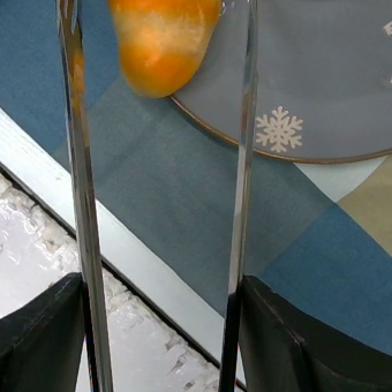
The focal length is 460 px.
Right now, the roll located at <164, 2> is 4.8 in from the gripper tips.
